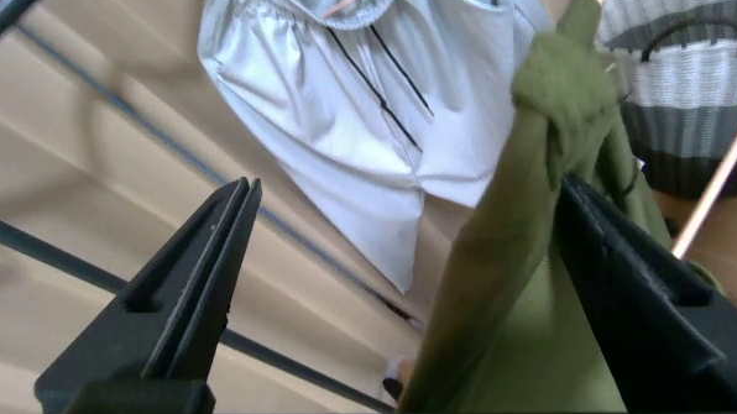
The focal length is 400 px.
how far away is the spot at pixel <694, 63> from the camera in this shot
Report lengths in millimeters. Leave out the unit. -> 719
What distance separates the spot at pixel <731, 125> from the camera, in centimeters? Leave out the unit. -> 79
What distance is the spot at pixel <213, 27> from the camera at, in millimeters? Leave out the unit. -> 552
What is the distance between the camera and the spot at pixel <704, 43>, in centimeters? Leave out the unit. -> 69
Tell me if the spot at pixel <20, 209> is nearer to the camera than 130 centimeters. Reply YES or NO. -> YES.
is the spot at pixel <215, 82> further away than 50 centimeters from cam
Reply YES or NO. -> YES.
